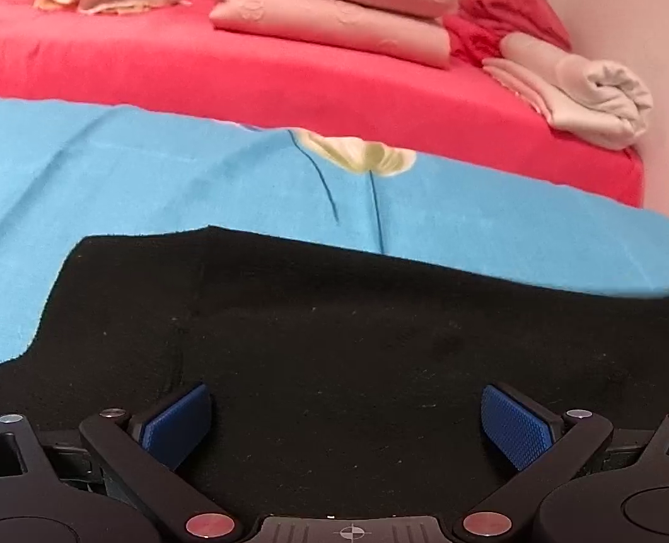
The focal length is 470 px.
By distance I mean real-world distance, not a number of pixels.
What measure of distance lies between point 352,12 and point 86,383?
2.864 feet

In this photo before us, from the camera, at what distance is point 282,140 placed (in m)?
0.367

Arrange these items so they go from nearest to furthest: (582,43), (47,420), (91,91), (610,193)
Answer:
1. (47,420)
2. (91,91)
3. (610,193)
4. (582,43)

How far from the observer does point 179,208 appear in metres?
0.268

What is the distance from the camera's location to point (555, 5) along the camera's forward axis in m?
1.249

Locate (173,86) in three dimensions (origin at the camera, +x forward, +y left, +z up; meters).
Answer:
(0.721, 0.276, 0.313)

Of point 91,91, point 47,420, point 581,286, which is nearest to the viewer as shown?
point 47,420

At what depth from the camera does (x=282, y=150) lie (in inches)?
13.85

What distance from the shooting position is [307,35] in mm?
808

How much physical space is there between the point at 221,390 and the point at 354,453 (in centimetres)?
4.7

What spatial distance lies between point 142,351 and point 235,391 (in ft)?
0.126

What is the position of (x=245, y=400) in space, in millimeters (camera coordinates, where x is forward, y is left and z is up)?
(145, 29, -41)

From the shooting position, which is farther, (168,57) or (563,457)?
(168,57)

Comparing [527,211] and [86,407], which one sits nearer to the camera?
[86,407]

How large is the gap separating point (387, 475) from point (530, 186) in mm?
353

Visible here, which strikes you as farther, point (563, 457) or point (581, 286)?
point (581, 286)

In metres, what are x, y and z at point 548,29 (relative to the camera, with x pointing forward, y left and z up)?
(1.076, -0.589, 0.671)

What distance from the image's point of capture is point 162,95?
723 mm

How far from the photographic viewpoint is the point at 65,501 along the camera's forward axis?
0.060 metres

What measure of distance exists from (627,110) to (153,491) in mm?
1013

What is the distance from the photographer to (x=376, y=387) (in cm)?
15.3

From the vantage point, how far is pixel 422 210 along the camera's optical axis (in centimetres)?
32.2

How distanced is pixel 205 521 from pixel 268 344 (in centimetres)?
11.0
